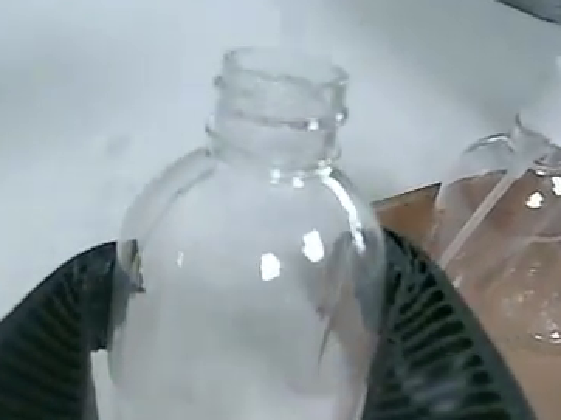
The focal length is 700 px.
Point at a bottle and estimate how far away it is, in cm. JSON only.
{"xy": [247, 315], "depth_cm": 10.9}
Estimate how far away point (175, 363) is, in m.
0.112
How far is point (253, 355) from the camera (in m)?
0.111
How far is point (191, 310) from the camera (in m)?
0.110
